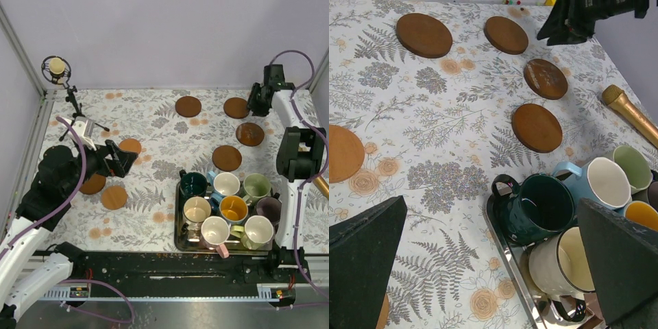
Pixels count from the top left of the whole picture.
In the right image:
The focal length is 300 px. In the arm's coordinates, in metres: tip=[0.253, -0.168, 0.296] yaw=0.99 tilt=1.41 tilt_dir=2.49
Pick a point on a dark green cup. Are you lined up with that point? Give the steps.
Dark green cup: pixel (538, 206)
Where the gripper would land if lowered straight down: (406, 285)
Offset right in the image ≈ 0.189 m
Offset up in the image ≈ 0.129 m
Image right, in the arm's axes = (cos(yaw), sin(yaw)) = (cos(0.99), sin(0.99)) = (0.549, 0.836)
Image up, in the arm's axes = (-sin(yaw), cos(yaw)) = (-0.836, 0.549)
Move = offset right × image right + offset up × image up = 0.189 × (0.549, 0.836) + 0.129 × (-0.836, 0.549) = (-0.004, 0.229) m
Target = tip + move = (0.253, -0.168) + (-0.004, 0.229) = (0.249, 0.061) m
Distance to move = √((-0.004)² + 0.229²) = 0.229 m
Lined up (within 0.02 m)? 0.229 ≥ 0.02, so no
